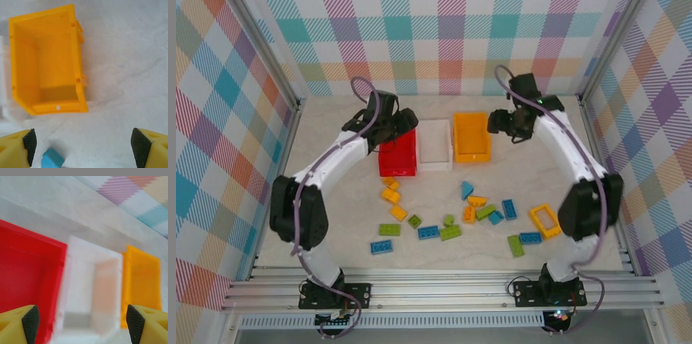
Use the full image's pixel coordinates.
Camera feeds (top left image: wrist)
**Question:** How far is the surface at [23, 137] from where the picture was taken?
[a] 7.5 centimeters
[b] 3.9 centimeters
**Answer:** [a]

**Question:** How far is the orange-yellow bin at [46, 66] from where the picture was taken?
[a] 29.7 centimeters
[b] 8.1 centimeters
[c] 15.5 centimeters
**Answer:** [a]

**Question:** How far is the blue lego at [52, 159] from where the picture was taken?
[a] 12.1 centimeters
[b] 26.2 centimeters
[c] 5.6 centimeters
**Answer:** [b]

**Question:** How far is the surface at [155, 35] from where the picture was taken?
[a] 12.6 centimeters
[b] 26.4 centimeters
**Answer:** [b]

**Question:** How far is the surface at [104, 12] from where the picture was taken?
[a] 10.8 centimeters
[b] 28.4 centimeters
[c] 17.5 centimeters
**Answer:** [b]

**Question:** How far is the surface at [123, 130] from where the picture was taken?
[a] 57.8 centimeters
[b] 26.8 centimeters
[c] 268.7 centimeters
[d] 124.6 centimeters
**Answer:** [b]

